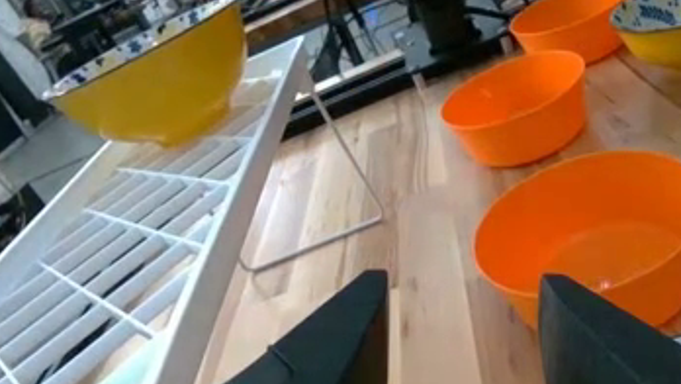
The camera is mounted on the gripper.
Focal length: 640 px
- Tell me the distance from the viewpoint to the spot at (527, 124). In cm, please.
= 45.5
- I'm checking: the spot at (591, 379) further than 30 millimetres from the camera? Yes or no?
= yes
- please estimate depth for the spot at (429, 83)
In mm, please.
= 737
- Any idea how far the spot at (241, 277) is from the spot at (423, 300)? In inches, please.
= 7.8
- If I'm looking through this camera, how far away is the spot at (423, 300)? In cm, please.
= 39.8
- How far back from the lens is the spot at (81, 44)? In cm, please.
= 414.0
